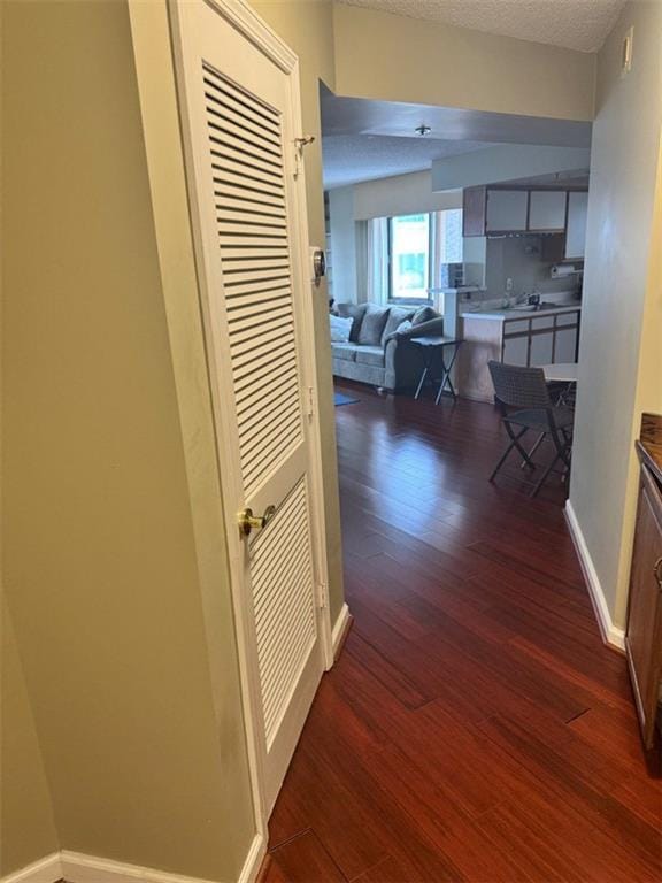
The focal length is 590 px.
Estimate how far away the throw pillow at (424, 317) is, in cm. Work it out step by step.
Edges: (412, 324), (440, 315)
Real size ≈ 32.8 cm
Size in the image = √((440 − 412)² + (324 − 315)²) = 29 px
Depth = focal length × real size / size in the image = 590 × 32.8 / 29 = 667.3 cm
